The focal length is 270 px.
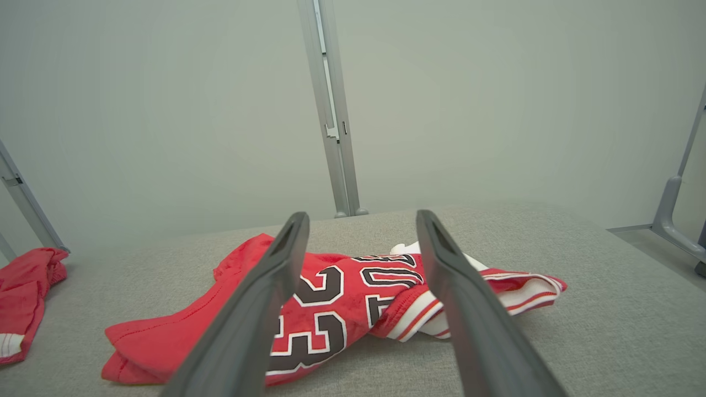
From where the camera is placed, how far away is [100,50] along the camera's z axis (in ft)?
2.15

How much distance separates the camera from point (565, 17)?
625 millimetres

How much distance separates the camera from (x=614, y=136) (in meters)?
0.73

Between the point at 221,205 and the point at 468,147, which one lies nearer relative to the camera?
the point at 468,147

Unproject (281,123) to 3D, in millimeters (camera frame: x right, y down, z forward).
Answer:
(-191, -199, 726)

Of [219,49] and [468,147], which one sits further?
[468,147]

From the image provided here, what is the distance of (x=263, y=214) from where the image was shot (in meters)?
0.83

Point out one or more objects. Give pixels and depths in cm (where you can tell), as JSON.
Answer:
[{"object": "plain red garment", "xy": [24, 287]}, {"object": "red jersey", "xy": [182, 331], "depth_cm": 24.2}]

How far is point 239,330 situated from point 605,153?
1033 mm

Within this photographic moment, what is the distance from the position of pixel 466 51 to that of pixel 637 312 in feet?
2.06

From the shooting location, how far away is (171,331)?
242 mm

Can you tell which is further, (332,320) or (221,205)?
(221,205)

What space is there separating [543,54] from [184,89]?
0.92 metres

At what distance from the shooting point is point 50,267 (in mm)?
405

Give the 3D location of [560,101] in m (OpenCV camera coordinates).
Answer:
(0.553, -0.256, 0.699)

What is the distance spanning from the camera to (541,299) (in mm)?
203

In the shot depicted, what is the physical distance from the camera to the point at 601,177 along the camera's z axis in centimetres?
77.8

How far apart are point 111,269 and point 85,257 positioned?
0.12 metres
